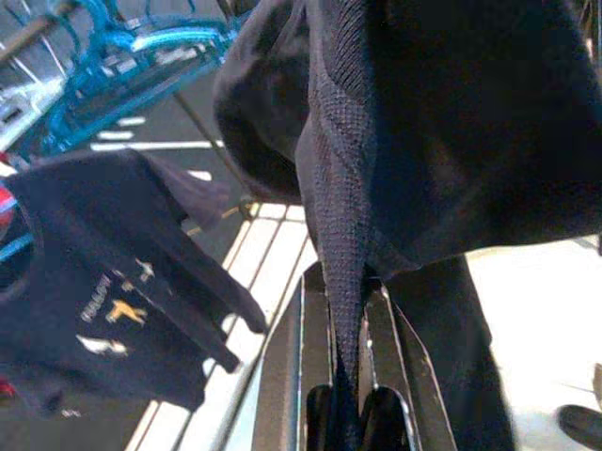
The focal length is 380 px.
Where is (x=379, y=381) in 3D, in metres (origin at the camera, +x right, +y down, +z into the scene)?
(0.013, 0.027, 0.066)

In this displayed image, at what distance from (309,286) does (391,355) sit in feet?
0.074

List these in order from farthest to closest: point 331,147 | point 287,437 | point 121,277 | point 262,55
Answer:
1. point 121,277
2. point 262,55
3. point 331,147
4. point 287,437

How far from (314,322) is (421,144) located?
7.2cm

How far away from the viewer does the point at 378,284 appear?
8.5cm

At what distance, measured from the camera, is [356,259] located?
80 mm

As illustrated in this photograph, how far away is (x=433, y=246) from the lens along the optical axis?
0.424 feet

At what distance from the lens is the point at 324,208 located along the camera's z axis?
0.086 metres

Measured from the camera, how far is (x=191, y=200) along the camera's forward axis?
0.528 metres

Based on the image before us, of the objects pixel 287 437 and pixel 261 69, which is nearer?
pixel 287 437

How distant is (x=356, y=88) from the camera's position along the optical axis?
0.088m

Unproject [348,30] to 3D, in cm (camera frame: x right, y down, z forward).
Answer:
(1.0, -4.5, 8.8)

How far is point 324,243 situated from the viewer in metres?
0.084

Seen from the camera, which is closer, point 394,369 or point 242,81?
point 394,369

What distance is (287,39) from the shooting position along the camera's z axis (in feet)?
0.460

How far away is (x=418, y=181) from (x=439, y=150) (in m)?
0.012

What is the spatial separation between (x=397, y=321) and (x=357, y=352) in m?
0.011

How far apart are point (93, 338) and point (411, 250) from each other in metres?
0.606

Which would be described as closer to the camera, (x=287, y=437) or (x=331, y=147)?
(x=287, y=437)

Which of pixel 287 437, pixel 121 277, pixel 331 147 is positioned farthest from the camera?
pixel 121 277

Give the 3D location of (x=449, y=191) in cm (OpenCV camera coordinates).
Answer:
(4.7, -1.1, 12.5)

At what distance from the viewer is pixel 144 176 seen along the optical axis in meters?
0.505
